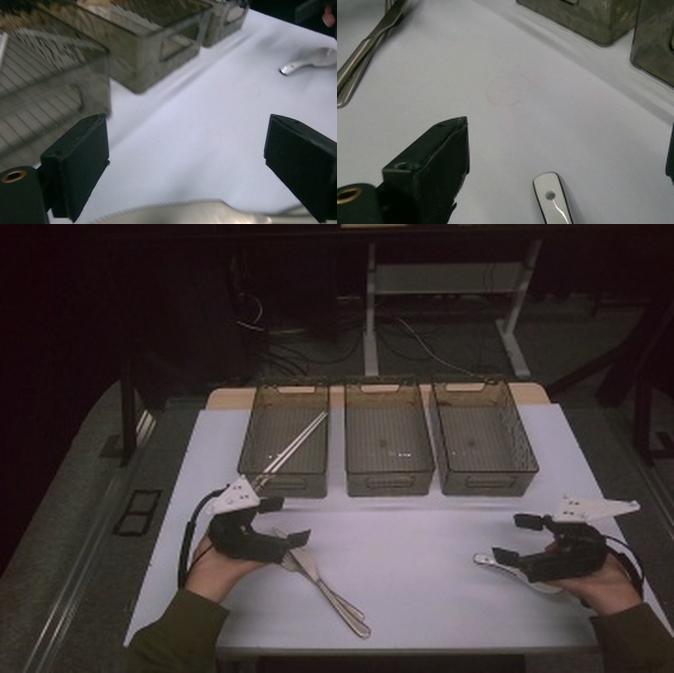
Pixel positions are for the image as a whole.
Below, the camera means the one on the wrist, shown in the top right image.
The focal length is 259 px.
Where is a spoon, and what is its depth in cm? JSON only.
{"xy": [558, 212], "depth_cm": 14.3}
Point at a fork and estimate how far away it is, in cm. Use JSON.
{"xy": [356, 78], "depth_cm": 26.1}
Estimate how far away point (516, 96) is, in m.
0.220
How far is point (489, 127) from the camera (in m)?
0.203
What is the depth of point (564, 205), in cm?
14.6
